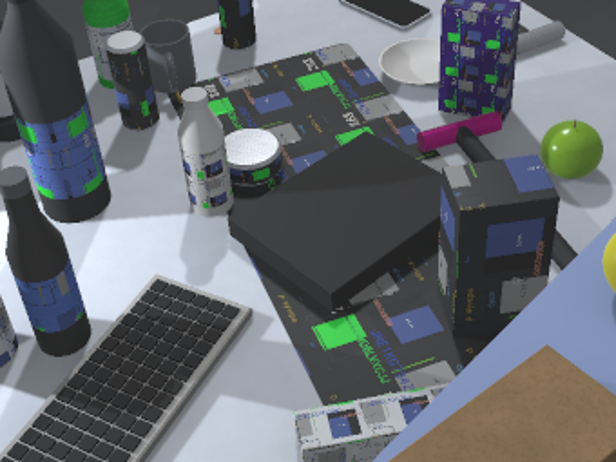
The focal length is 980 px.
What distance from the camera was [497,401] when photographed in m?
0.70

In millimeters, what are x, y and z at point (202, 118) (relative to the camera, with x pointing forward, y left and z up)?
(1132, 124, 131)

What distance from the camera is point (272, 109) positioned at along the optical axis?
1380 millimetres

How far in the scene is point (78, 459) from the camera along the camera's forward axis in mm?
945

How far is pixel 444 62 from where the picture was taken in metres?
1.30

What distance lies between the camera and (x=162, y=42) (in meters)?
1.45

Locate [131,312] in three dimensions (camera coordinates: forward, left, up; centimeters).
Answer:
(108.8, 19.7, -9.0)

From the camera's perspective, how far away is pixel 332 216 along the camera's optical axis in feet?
3.81

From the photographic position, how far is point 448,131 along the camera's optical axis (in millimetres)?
1278

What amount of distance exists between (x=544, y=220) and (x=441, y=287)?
0.16 meters

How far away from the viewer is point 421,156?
1.28 metres

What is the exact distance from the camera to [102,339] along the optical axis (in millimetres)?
1061

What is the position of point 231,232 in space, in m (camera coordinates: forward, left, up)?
(1.185, 0.094, -0.002)
